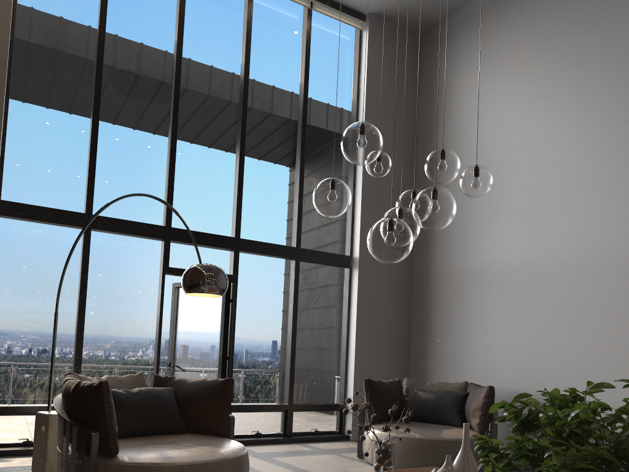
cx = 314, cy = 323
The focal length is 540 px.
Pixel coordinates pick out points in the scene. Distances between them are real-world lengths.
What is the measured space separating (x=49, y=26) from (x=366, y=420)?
5.49m

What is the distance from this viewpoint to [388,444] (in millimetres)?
3086

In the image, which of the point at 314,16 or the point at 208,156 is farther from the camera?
the point at 314,16

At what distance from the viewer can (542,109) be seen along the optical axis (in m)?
6.08

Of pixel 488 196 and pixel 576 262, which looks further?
pixel 488 196

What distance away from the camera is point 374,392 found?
5946mm

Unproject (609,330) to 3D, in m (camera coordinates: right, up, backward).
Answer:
(2.87, -0.07, -5.24)

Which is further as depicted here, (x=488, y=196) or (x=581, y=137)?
(x=488, y=196)

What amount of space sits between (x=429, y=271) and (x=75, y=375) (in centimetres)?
495

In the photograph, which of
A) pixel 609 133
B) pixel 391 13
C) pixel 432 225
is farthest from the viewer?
pixel 391 13

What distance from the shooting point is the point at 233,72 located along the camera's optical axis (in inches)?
267

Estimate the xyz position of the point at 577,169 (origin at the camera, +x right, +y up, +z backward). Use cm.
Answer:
(277, 161, -565)

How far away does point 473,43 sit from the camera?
279 inches

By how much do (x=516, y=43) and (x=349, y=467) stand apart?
535 centimetres

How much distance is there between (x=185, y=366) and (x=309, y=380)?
163 cm

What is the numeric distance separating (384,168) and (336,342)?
4.24 m

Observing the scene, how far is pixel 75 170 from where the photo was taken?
5820 mm

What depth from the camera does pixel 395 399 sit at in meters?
6.15

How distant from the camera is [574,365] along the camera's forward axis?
5.53 meters

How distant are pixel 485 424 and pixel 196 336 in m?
3.60

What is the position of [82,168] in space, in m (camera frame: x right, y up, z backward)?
(-2.53, 1.69, -5.86)

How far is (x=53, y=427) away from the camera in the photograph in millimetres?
4534

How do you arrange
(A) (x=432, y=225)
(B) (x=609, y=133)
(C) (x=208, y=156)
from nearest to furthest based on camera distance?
1. (A) (x=432, y=225)
2. (B) (x=609, y=133)
3. (C) (x=208, y=156)
